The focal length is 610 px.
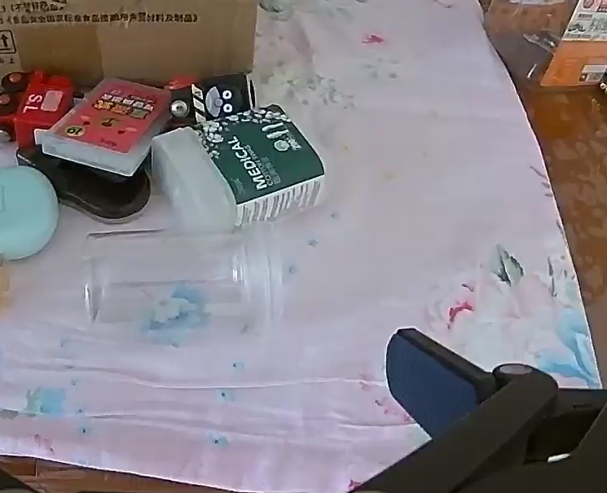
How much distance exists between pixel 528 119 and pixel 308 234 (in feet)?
0.694

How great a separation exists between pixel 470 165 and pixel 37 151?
0.276 metres

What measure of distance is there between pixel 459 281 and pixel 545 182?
0.115 metres

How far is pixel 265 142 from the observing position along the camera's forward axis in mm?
320

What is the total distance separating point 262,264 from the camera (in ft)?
1.062

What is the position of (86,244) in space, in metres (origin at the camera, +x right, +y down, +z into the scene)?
(-0.116, 0.000, 0.312)

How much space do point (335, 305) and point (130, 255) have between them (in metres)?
0.111

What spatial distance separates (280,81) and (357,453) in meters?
0.251

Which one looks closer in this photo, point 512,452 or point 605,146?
point 512,452

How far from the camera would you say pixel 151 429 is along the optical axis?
0.866ft

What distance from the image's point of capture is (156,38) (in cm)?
34.5

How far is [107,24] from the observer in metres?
0.332

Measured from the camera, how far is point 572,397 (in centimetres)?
9.1

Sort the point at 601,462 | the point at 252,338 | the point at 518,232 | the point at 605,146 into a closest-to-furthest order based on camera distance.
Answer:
the point at 601,462 → the point at 252,338 → the point at 518,232 → the point at 605,146

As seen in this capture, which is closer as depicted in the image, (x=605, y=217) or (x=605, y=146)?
(x=605, y=217)

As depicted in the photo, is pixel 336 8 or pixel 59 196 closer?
pixel 59 196

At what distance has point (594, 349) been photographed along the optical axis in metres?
0.331

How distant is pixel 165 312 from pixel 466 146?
231mm

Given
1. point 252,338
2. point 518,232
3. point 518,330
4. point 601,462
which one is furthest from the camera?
point 518,232

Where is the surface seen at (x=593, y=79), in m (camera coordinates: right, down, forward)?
(0.250, -0.132, 0.458)

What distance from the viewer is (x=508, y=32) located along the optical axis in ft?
1.495

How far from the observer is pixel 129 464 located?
9.97 inches

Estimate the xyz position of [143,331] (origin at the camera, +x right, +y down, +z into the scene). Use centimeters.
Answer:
(-7.8, 4.3, 29.1)
